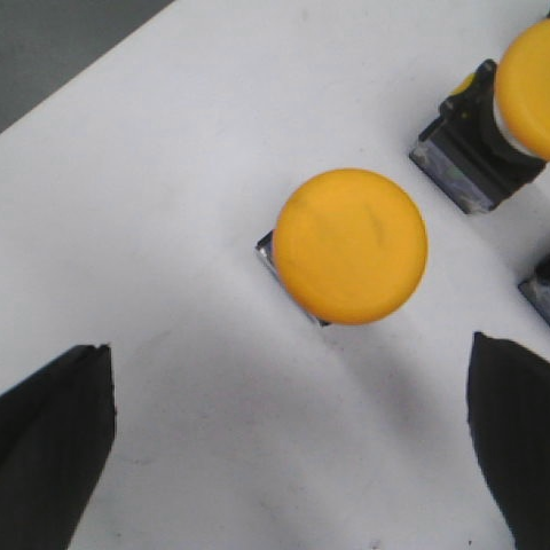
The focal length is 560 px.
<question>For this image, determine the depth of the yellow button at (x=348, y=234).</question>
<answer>135 mm</answer>
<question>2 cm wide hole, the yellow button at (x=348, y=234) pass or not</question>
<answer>No</answer>
